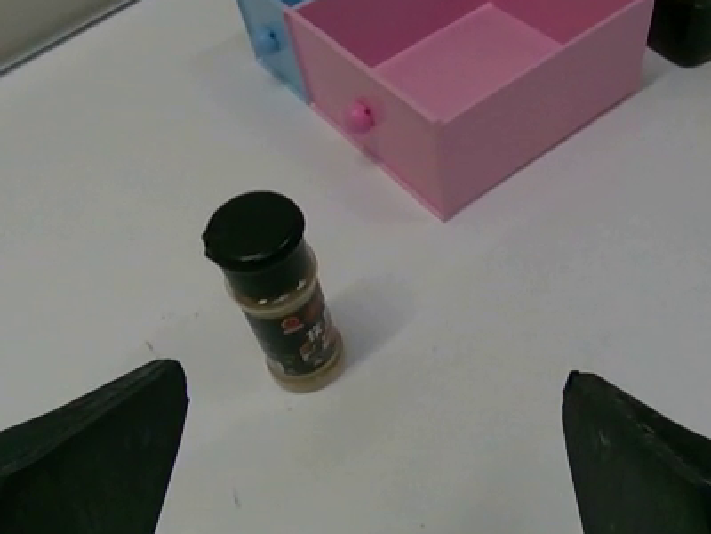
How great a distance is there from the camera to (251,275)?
0.897 feet

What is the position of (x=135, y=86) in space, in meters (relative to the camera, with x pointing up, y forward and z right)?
(0.133, 0.532, -0.161)

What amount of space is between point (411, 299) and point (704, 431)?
15.6 cm

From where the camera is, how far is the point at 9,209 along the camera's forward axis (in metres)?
0.47

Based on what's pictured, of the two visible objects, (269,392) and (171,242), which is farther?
(171,242)

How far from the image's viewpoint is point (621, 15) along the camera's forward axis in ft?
1.26

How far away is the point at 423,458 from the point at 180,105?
1.045 ft

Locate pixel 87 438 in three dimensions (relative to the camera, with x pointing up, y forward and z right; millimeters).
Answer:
(-26, 105, -40)

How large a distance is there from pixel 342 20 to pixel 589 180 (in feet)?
0.61

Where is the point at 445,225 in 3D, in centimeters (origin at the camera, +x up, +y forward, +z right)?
(2.4, 40.2, 5.2)

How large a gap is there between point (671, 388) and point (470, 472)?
0.10 metres

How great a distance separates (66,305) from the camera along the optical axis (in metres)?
0.41

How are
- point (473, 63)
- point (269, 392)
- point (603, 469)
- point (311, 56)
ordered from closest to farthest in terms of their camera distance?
point (603, 469) < point (269, 392) < point (311, 56) < point (473, 63)

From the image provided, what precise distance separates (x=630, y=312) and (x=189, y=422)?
0.748 ft

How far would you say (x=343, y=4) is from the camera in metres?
0.45

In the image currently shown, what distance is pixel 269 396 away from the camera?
349mm

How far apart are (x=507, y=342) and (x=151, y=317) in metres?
0.19

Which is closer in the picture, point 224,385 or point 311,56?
point 224,385

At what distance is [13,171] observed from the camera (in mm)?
490

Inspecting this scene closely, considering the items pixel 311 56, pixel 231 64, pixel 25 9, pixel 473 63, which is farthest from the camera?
pixel 25 9

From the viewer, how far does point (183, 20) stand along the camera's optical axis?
579 millimetres

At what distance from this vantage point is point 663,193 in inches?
15.42
